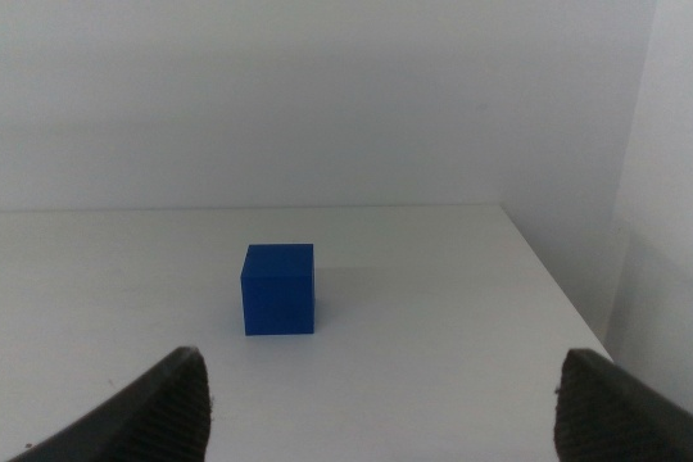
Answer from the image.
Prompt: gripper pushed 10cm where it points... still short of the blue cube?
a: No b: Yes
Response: b: Yes

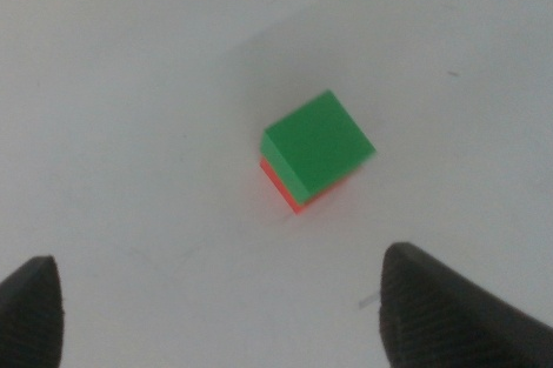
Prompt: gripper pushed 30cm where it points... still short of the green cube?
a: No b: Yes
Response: a: No

